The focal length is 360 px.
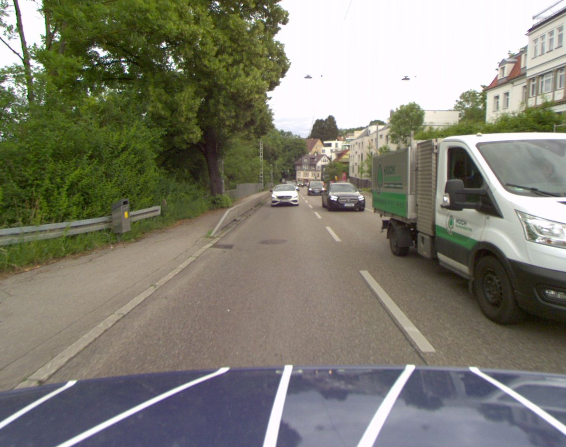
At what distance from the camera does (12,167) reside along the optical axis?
7595 millimetres

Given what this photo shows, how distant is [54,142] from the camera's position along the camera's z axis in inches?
307

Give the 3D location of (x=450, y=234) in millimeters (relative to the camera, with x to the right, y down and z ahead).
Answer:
(2182, 128, 4683)

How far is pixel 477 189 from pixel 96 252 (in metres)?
8.22

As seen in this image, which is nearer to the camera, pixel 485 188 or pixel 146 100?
pixel 485 188

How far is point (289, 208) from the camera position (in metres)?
21.9

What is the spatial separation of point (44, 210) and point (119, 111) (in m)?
5.43

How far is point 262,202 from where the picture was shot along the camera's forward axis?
2714 cm

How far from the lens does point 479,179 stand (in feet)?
20.2

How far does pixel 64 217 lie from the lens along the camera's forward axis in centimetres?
820

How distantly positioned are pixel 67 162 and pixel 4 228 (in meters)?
1.94

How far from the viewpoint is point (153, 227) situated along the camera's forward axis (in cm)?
1114

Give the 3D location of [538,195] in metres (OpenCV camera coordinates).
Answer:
(3.90, -0.44, 5.39)

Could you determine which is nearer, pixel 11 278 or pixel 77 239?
pixel 11 278

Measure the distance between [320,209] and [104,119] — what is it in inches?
513

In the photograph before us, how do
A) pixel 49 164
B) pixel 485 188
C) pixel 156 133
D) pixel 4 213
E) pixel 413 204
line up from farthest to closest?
pixel 156 133 → pixel 49 164 → pixel 4 213 → pixel 485 188 → pixel 413 204

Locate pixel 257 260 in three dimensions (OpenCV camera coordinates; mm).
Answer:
(-515, 771, 7873)

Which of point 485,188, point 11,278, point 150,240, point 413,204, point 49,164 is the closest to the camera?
point 413,204

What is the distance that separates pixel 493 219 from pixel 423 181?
1435 mm

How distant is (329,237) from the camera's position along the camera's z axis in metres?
10.6

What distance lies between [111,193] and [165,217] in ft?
11.2

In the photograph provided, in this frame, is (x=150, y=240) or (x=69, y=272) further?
(x=150, y=240)

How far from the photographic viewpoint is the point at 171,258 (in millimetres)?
8136
